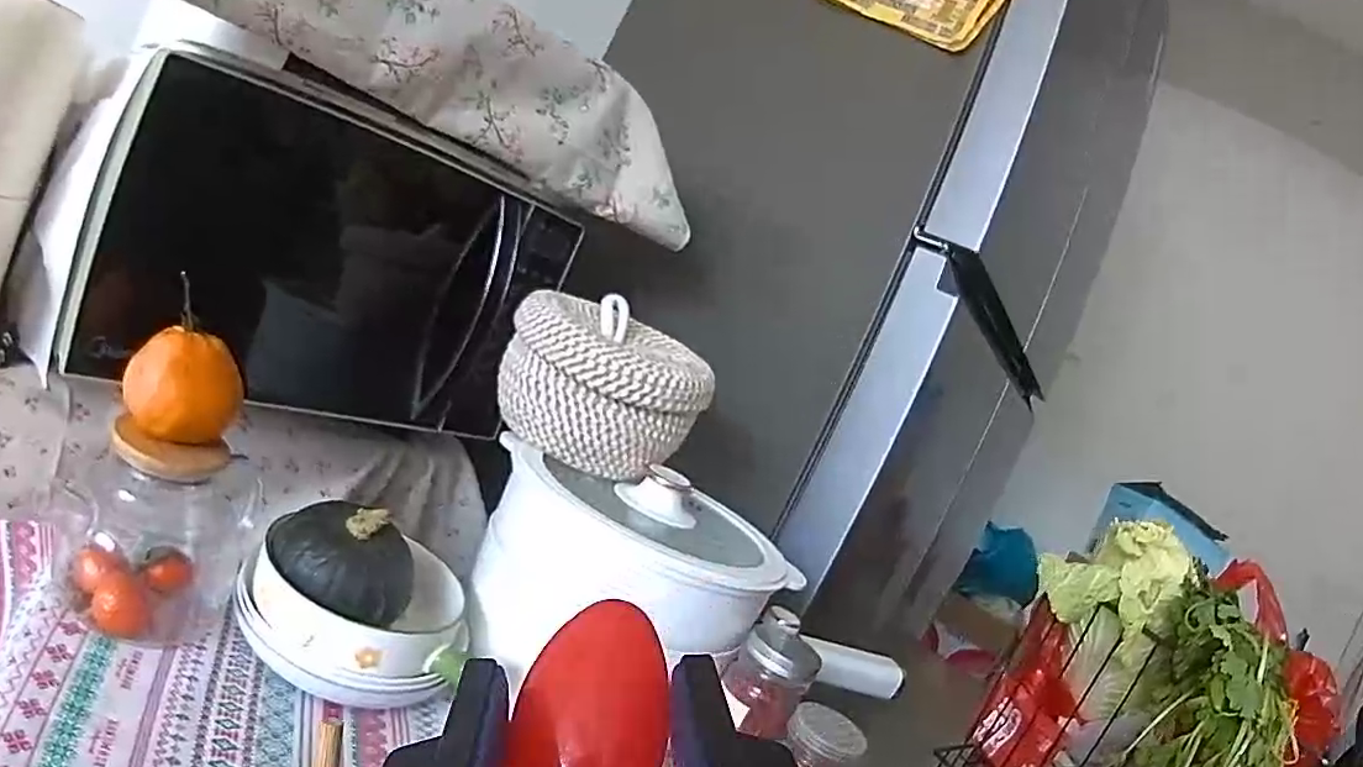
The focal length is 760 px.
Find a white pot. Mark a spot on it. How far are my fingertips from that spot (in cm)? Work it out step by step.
Where the fingertips would meet: pixel (591, 685), depth ≈ 13.1 cm
White pot: pixel (569, 541), depth ≈ 51.2 cm
Ahead = object depth - fingertip depth = 51.2 - 13.1 = 38.1 cm
Right of the fingertips ≈ -1.5 cm
Down from the fingertips ≈ 0.2 cm
Total distance = √(ahead² + right² + down²) = √(38.1² + (-1.5)² + 0.2²) = 38.1 cm
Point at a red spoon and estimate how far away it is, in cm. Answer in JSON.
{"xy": [590, 720], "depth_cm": 11.8}
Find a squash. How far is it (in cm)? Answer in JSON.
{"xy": [337, 552], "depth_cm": 47.4}
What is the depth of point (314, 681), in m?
0.460
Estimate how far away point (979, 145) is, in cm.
67.2
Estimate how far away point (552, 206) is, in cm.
70.7
